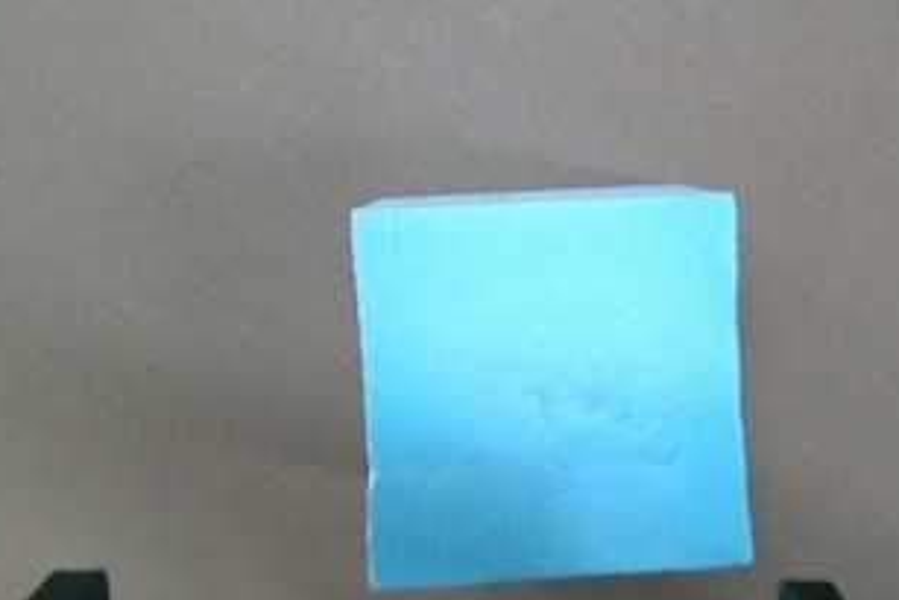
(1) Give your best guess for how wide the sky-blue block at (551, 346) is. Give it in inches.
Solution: around 2.4 inches
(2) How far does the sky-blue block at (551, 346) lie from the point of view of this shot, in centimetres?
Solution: around 18.3 centimetres
